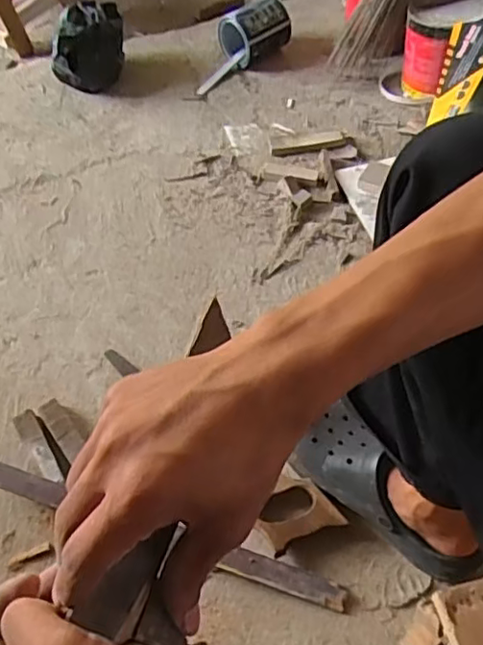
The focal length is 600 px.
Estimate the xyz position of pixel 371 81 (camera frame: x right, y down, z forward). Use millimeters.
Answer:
(273, -508, 1294)

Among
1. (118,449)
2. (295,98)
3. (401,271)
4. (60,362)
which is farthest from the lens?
(295,98)

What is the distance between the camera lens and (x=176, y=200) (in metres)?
1.110

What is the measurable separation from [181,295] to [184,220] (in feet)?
0.559

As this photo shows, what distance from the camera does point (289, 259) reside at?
39.77 inches

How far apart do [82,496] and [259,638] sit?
506 mm

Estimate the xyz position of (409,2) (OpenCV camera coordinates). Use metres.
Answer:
(0.321, -0.611, 1.179)

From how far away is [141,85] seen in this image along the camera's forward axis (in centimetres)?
133.6

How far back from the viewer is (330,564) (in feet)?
2.318

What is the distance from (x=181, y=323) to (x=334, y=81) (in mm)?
683

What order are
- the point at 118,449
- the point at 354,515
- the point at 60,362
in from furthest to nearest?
the point at 60,362
the point at 354,515
the point at 118,449

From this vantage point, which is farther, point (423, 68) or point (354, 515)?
point (423, 68)

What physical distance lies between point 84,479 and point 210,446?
0.188ft

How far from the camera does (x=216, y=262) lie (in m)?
1.011

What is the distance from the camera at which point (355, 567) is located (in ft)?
2.317

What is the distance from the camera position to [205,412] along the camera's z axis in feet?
0.838

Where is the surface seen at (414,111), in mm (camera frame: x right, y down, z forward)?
(341, -416, 1209)

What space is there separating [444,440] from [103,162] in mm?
940

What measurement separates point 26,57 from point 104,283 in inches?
33.19

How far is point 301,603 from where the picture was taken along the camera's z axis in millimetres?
686

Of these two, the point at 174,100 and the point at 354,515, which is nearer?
the point at 354,515

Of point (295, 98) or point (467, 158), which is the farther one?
point (295, 98)

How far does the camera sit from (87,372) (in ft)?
2.947
